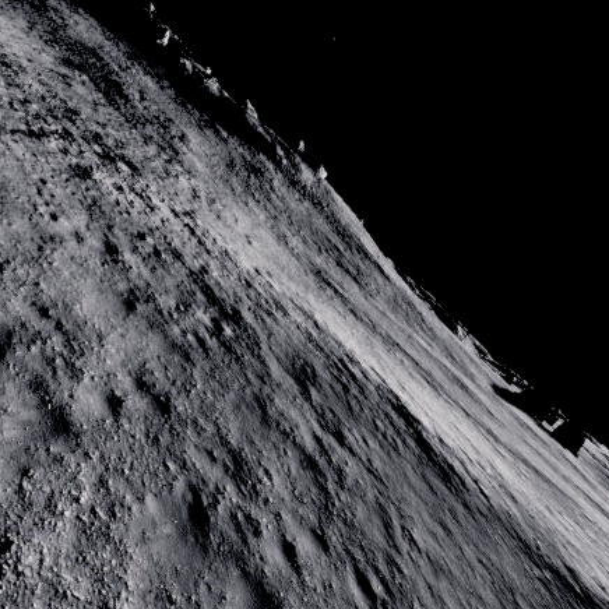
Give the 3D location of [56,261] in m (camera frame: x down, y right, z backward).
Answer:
(-0.91, -5.53, -9.90)

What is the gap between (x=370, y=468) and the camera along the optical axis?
41.0 feet

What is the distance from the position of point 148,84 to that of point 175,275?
50.8m

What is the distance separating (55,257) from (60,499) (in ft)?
20.3

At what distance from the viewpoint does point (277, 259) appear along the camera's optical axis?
33.1 metres

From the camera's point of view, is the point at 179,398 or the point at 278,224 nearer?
the point at 179,398

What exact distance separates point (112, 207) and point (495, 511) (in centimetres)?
1776

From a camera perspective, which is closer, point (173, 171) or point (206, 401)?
point (206, 401)

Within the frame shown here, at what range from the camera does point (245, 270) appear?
71.9 feet

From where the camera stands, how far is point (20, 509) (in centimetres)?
513

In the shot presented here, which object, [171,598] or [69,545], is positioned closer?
[69,545]

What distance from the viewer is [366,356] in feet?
81.0

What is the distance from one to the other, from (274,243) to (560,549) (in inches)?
1126

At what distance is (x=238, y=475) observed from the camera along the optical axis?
8334 millimetres

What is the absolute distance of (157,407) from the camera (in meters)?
8.32

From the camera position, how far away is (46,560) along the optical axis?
16.0 ft

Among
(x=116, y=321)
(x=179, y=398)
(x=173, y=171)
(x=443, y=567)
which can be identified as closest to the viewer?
(x=179, y=398)

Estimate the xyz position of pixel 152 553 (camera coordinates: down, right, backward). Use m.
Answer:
(3.48, -2.12, -5.87)

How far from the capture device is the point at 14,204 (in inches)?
420

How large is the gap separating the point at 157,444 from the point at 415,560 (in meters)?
6.86

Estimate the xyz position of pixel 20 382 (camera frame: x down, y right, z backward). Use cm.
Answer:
(120, -433, -659)

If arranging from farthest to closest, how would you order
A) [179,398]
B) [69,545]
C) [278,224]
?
[278,224] → [179,398] → [69,545]

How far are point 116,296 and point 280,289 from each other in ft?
45.3
